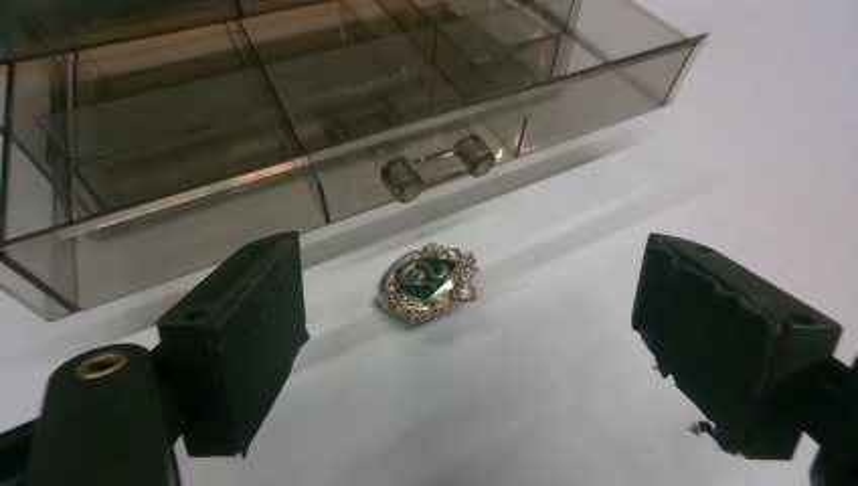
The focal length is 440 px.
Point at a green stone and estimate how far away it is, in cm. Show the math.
Position in the image: (423, 274)
Endpoints: (397, 278), (448, 278)
Apparent size = 448 − 397 = 51 px
Physical size ≈ 1.9 cm
Distance from the camera = focal length × physical size ÷ apparent size = 440 × 1.9 ÷ 51 = 16.4 cm
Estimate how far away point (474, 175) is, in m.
0.14
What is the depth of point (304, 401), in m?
0.14
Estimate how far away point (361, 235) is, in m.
0.18
